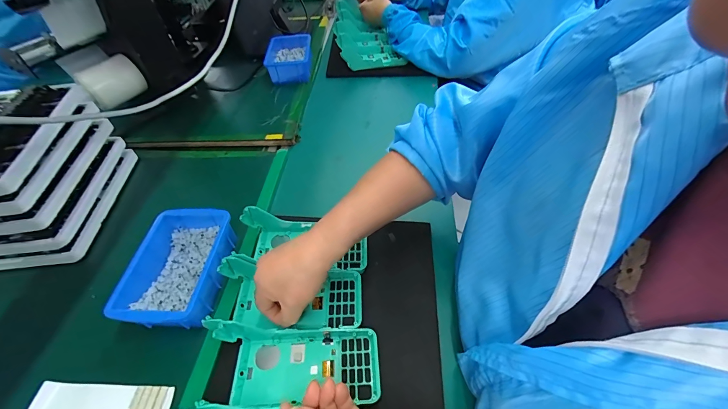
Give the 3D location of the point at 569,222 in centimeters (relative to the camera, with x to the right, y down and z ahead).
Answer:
(13.8, 1.2, 21.2)

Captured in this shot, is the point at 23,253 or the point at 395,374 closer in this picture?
the point at 395,374

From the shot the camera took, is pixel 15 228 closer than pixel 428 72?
Yes

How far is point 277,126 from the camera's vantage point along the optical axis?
62.5 cm

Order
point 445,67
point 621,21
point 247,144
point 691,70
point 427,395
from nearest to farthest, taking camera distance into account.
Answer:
point 691,70
point 621,21
point 427,395
point 247,144
point 445,67

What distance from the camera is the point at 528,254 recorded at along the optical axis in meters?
0.243

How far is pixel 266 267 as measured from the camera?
1.074ft

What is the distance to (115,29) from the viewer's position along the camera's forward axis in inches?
23.91

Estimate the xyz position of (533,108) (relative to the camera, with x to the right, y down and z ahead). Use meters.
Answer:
(0.131, -0.074, 0.243)

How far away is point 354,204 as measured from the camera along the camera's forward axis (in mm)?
339

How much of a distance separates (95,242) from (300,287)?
0.371 metres

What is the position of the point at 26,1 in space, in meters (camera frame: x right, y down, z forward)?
(-0.465, -0.279, 0.434)

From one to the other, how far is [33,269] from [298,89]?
55.5 centimetres

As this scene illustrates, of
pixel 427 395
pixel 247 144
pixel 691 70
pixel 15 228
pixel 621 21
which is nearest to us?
pixel 691 70

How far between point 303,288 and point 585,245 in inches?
9.73

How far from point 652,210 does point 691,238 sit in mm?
20

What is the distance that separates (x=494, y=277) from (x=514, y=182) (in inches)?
3.44

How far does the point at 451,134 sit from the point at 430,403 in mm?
284

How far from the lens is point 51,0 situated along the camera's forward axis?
1.472 ft

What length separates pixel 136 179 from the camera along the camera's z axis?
1.828 ft

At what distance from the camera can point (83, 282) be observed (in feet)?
1.383

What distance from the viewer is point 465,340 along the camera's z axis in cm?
31.6

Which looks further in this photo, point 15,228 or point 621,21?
point 15,228
